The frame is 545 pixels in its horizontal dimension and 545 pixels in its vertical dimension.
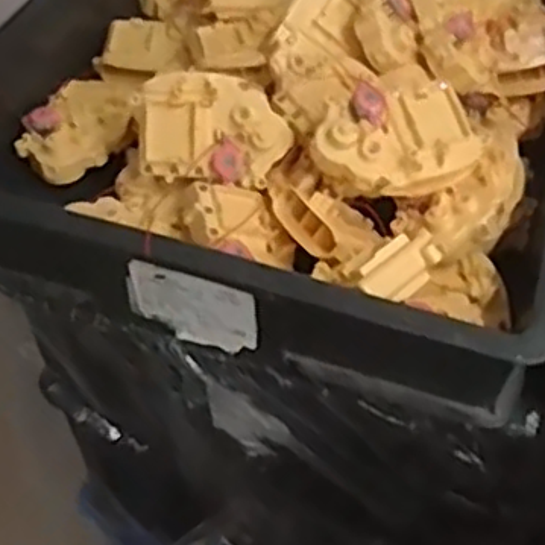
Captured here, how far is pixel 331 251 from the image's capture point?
539mm

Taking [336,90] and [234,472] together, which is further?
[234,472]

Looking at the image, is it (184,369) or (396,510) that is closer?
(184,369)

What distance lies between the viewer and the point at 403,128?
1.747 feet

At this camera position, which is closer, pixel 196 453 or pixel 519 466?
pixel 519 466

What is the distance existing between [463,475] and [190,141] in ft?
0.887

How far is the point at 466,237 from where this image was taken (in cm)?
53.7

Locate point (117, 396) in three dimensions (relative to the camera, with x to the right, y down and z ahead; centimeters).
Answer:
(-10.7, 8.6, 61.9)

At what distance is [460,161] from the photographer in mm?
535

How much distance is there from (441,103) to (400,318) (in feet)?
0.556

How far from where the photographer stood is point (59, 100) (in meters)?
0.646

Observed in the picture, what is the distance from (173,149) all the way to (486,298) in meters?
0.215

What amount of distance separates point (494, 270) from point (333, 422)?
136mm

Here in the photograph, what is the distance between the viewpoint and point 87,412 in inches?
25.58

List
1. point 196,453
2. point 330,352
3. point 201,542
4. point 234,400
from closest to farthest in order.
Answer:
point 330,352, point 234,400, point 196,453, point 201,542

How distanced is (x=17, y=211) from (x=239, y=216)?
0.133 meters

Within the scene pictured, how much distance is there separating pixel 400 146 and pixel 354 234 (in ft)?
0.197

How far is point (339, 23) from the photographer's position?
64.0cm

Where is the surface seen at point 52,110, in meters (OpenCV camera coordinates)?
(-0.158, -0.117, 0.639)

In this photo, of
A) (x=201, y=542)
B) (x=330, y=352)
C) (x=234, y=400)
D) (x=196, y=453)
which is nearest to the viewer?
(x=330, y=352)

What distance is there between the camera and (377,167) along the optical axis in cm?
52.9

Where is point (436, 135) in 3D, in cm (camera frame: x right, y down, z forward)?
(10.0, -8.3, 53.8)

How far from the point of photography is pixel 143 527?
858mm
